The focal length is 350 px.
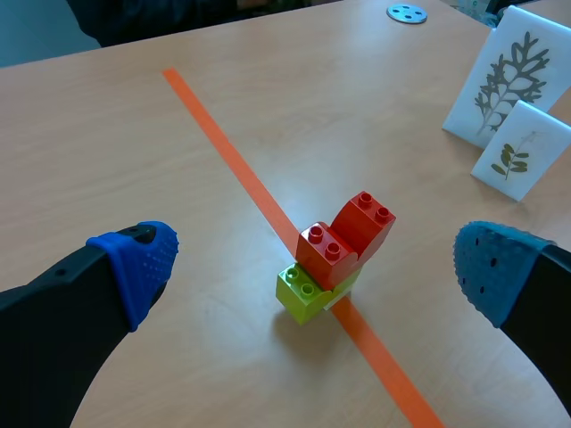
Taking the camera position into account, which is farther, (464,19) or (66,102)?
(464,19)

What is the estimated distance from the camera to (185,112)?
0.42 metres

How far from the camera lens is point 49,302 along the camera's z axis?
0.211 feet

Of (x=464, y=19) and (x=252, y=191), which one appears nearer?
(x=252, y=191)

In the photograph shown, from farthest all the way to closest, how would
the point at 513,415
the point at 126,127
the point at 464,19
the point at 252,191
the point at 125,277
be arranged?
the point at 464,19
the point at 126,127
the point at 252,191
the point at 513,415
the point at 125,277

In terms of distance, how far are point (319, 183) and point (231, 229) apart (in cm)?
10.8

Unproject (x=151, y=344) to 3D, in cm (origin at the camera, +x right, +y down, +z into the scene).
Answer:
(-10.5, 9.4, 26.6)

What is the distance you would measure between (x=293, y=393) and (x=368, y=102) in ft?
1.20

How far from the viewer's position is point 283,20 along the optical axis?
57.3 cm

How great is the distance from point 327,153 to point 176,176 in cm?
16.8

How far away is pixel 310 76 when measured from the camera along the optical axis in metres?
0.49

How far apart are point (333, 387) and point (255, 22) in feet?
1.79

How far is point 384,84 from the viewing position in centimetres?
49.0

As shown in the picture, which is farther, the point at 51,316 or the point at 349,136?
the point at 349,136

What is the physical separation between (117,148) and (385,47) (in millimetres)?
426

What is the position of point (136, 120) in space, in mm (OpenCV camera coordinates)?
(-179, -118, 410)

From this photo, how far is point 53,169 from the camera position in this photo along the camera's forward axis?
1.176ft

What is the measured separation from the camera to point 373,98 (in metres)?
0.47

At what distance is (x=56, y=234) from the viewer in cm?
31.6

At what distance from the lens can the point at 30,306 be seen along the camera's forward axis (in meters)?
0.06

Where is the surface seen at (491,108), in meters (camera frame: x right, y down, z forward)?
(0.232, -0.129, 0.397)

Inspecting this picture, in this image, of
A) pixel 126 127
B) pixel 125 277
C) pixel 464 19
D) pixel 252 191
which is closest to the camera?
pixel 125 277

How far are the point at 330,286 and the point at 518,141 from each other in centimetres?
26.6
